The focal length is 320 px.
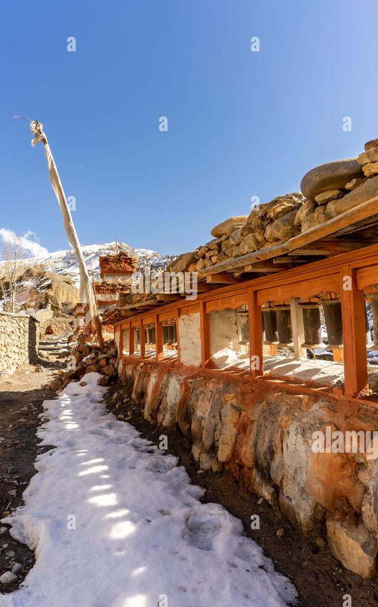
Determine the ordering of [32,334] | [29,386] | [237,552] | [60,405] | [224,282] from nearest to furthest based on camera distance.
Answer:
[237,552], [224,282], [60,405], [29,386], [32,334]

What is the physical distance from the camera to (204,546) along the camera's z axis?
3.52 metres

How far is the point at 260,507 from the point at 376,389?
1.93 meters

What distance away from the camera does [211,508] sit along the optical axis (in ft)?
13.4

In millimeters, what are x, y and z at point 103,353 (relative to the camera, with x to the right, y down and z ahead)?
(-3869, 2274, 13975)

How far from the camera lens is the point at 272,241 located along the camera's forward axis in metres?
3.59

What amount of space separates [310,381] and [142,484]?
9.32 ft

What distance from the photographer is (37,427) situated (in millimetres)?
7281

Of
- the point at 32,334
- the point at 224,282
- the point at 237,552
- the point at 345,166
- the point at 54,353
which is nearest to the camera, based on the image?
the point at 345,166

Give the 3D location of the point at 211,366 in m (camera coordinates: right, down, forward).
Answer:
(0.39, 1.19, 5.97)

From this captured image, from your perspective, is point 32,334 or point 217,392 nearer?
point 217,392

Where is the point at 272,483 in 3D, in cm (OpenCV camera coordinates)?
(95, 210, 375)

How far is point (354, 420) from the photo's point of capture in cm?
303

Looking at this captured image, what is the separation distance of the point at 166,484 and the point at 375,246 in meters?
4.14

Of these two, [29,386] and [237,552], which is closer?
[237,552]

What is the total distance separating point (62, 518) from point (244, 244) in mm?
4058

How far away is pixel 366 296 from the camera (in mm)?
5547

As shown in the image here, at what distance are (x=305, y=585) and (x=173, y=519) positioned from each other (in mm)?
1572

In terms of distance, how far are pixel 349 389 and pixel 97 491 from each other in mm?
3547

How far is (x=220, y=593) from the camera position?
2856 millimetres

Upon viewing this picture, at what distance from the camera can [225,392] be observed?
4888mm

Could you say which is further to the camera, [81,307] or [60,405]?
[81,307]

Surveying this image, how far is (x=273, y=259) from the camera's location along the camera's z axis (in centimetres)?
377
